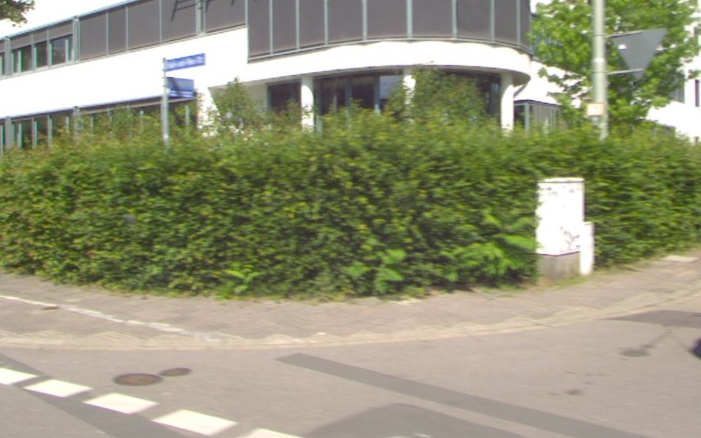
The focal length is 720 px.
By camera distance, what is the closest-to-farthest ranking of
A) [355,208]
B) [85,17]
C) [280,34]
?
[355,208] < [280,34] < [85,17]

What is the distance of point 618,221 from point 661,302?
2.31 meters

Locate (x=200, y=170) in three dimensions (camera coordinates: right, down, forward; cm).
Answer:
(-188, -59, 894)

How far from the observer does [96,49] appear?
24521mm

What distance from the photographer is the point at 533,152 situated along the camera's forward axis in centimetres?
948

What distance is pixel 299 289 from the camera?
8.79 metres

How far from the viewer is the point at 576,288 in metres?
9.35

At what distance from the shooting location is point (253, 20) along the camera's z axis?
63.9 feet

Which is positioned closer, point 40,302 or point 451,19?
point 40,302

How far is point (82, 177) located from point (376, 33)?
366 inches

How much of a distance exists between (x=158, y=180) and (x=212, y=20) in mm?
12641

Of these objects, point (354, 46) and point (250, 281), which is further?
point (354, 46)

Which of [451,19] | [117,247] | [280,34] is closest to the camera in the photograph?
[117,247]

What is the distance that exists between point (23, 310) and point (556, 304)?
6125 millimetres

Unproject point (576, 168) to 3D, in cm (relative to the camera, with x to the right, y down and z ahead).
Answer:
(309, -67, 975)

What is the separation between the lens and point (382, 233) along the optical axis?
8.62 meters

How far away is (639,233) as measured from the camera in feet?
37.6

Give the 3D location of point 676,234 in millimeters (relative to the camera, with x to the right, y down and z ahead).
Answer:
(5766, 254, 12703)

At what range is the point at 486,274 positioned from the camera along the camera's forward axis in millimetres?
9221

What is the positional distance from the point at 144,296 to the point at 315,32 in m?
10.8

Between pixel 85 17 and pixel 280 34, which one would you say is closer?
pixel 280 34

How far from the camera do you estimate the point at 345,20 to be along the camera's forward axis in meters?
17.6

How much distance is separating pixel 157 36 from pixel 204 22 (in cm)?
221
